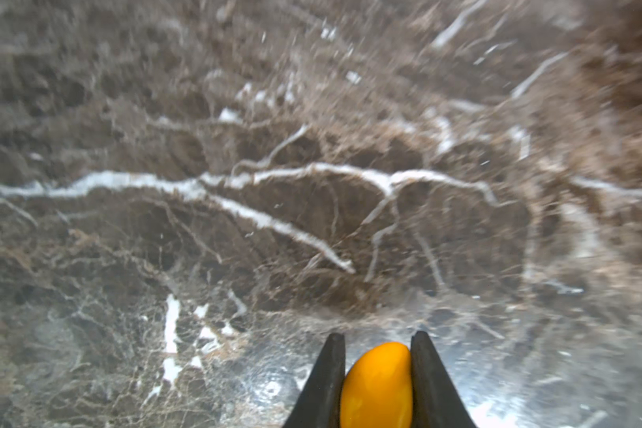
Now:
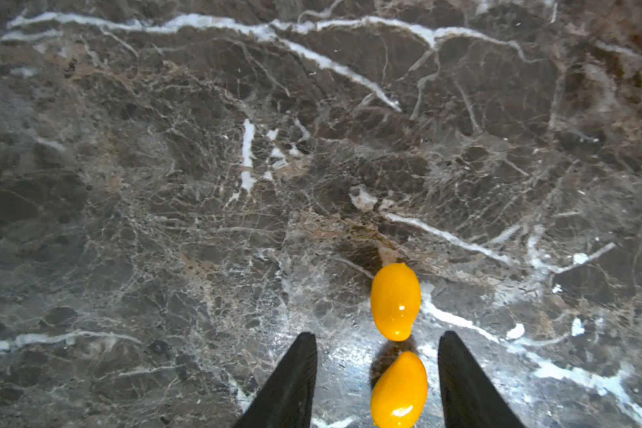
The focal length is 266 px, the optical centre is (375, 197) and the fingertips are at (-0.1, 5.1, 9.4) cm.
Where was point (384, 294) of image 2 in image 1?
out of view
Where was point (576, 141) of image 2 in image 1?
[555, 293]
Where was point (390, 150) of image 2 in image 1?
[342, 319]
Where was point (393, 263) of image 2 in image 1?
out of view
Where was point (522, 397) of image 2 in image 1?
out of view
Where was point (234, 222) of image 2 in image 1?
[154, 423]
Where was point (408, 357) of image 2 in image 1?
out of view
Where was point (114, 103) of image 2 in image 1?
[7, 285]
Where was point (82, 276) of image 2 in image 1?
out of view
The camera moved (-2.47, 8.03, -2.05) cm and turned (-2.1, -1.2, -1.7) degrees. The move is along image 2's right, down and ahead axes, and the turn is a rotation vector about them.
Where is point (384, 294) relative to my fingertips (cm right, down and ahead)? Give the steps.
In image 1: out of view, so can't triangulate
Estimated depth ~ 13.8 cm
Right of the camera ~ 0.4 cm
Down from the camera ~ 4.7 cm
Offset = (right, down, depth) - fingertips = (0.4, 4.7, 13.8) - (-0.1, 5.1, 9.4) = (0.5, -0.4, 4.4) cm
Between the fingers? no
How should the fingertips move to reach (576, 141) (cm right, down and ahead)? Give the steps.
In image 1: (555, 293)
Lens distortion: small
With the camera's turn undone = (555, 293) rotated by (2.1, 1.2, 1.7) degrees = (558, 289)
Shift in y = 289 - 141 = 148 px
Pixels from centre = 289 - 197 = 92 px
Depth = (focal length * move down - pixels from centre * move ahead) / shift = (266 * 8.03 - 92 * (-2.05)) / 148 = (2135.98 - (-188.6)) / 148 = 2324.58 / 148 = 15.7 cm
Right of the camera ~ 11.9 cm
Down from the camera ~ -3.1 cm
Offset = (right, down, depth) - fingertips = (11.9, -3.1, 15.7) - (-0.1, 5.1, 9.4) = (12.0, -8.2, 6.3) cm
Between the fingers? no
